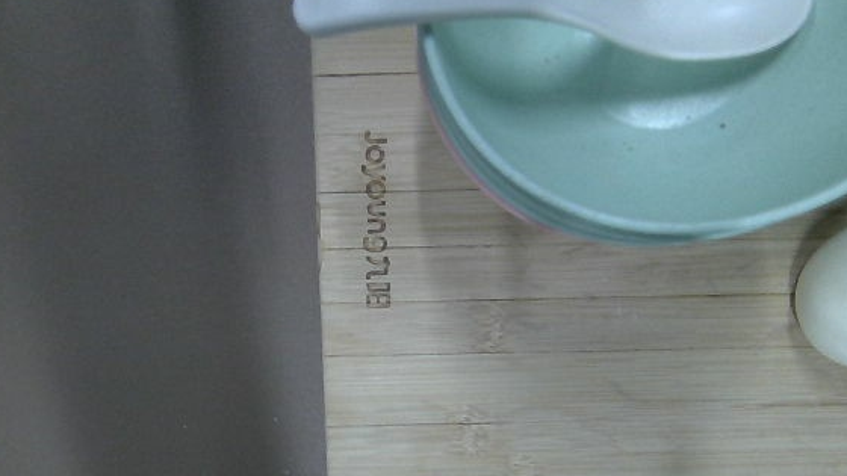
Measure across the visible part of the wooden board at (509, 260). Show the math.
Actual span: about 20.0 cm
Endpoints: (320, 265), (807, 254)
Span in pixels = sqrt((807 - 320)^2 + (265 - 254)^2) = 487 px
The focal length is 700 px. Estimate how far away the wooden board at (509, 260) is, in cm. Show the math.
Distance from the camera = focal length * actual span / span in pixels = 700 * 20.0 / 487 = 28.7 cm
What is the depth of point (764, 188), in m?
0.180
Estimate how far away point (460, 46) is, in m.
0.200
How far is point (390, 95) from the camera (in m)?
0.277
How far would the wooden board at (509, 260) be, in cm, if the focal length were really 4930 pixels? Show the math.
Distance from the camera = focal length * actual span / span in pixels = 4930 * 20.0 / 487 = 202.5 cm
